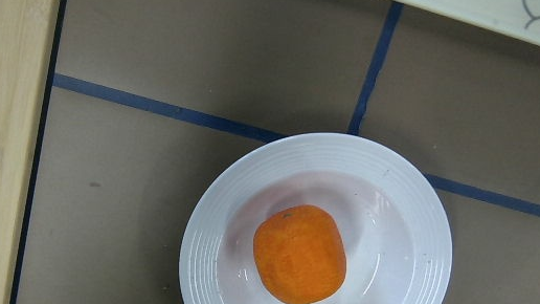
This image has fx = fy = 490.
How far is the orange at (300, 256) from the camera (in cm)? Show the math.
Real span ≈ 7.5 cm
Edge pixels: (284, 209), (315, 301)
Apparent span = √((315 − 284)² + (301 − 209)²) = 97 px
Distance = focal length × real span ÷ apparent span = 490 × 7.5 ÷ 97 = 37.9 cm
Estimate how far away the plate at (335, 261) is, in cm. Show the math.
Real span ≈ 22.9 cm
Edge pixels: (179, 261), (451, 261)
Apparent span = 451 − 179 = 272 px
Distance = focal length × real span ÷ apparent span = 490 × 22.9 ÷ 272 = 41.3 cm
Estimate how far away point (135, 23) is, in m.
0.372
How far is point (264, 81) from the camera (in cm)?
39.3
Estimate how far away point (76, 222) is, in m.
0.411
